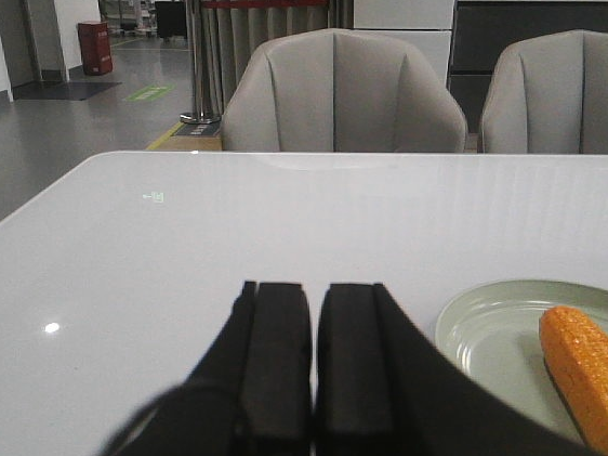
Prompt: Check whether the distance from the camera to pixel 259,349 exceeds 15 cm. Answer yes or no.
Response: No

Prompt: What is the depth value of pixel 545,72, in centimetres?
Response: Around 111.8 cm

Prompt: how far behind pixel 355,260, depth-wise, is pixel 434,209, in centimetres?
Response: Around 11.3 cm

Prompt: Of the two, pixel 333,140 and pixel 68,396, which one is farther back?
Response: Pixel 333,140

